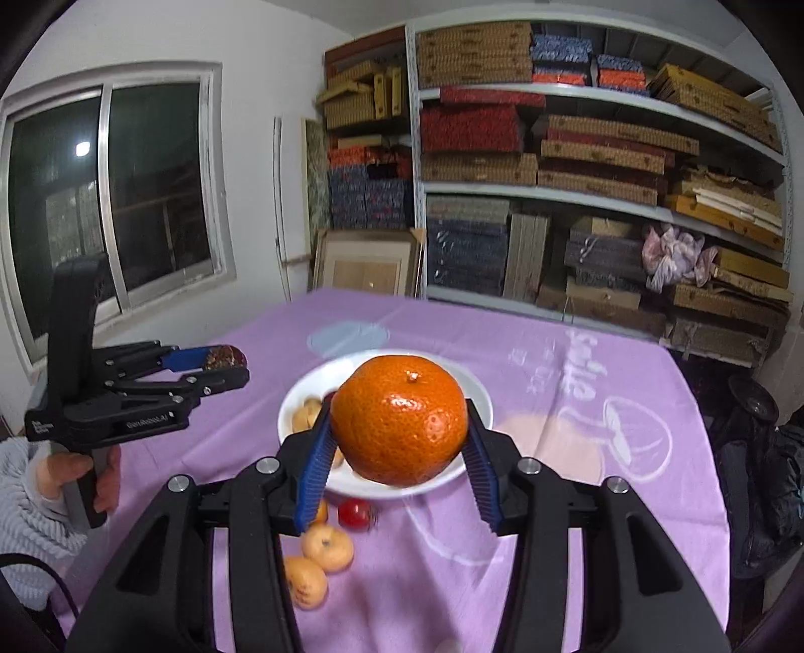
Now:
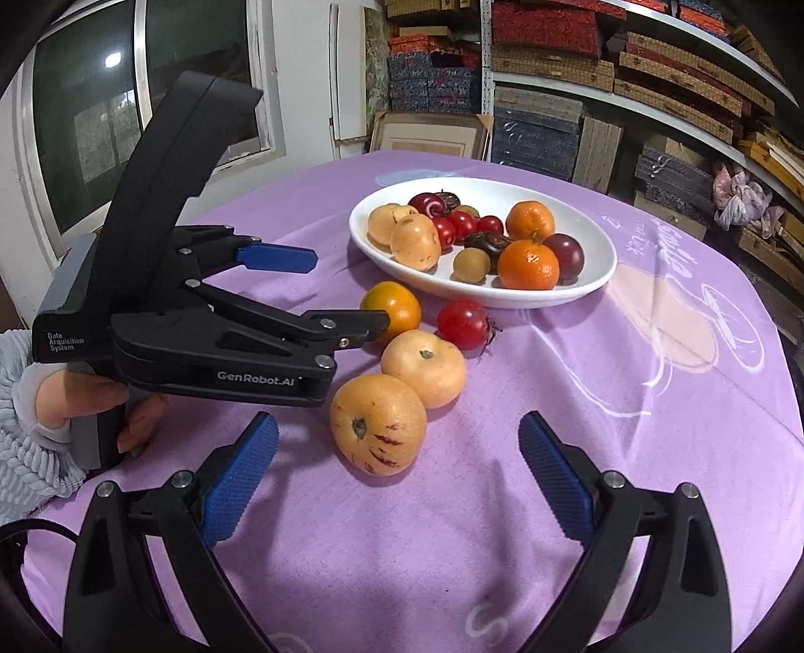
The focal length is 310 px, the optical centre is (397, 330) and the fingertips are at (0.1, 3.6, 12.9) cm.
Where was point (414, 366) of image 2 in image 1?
[318, 550]
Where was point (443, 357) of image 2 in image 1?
[336, 544]
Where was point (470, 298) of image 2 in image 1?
[359, 498]
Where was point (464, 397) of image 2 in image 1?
[356, 561]
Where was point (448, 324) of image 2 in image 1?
[344, 517]
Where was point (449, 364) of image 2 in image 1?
[340, 548]
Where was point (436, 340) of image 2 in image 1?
[332, 531]
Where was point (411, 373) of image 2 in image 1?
[317, 555]
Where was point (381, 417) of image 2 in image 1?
[298, 581]
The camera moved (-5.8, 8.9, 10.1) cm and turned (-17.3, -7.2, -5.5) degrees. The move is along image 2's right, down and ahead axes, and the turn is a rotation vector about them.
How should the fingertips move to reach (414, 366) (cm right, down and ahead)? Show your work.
In image 1: (318, 550)
Lens distortion: too large to triangulate
Depth ≈ 15.0 cm
Right of the camera = (x - centre x) × depth / focal length = (414 - 397) × 15.0 / 310 = 0.8 cm
Down from the camera = (y - centre y) × depth / focal length = (366 - 330) × 15.0 / 310 = 1.7 cm
Offset = (right, down, depth) - fingertips = (0.8, 1.7, 15.0) - (0.1, 3.6, 12.9) = (0.7, -1.9, 2.1) cm
Would closing now pinch that exact spot? no
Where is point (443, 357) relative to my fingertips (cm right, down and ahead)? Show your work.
In image 1: (336, 544)
Lens distortion: too large to triangulate
Depth ≈ 15.3 cm
Right of the camera = (x - centre x) × depth / focal length = (443 - 397) × 15.3 / 310 = 2.3 cm
Down from the camera = (y - centre y) × depth / focal length = (357 - 330) × 15.3 / 310 = 1.3 cm
Offset = (right, down, depth) - fingertips = (2.3, 1.3, 15.3) - (0.1, 3.6, 12.9) = (2.2, -2.3, 2.4) cm
Would closing now pinch that exact spot? no
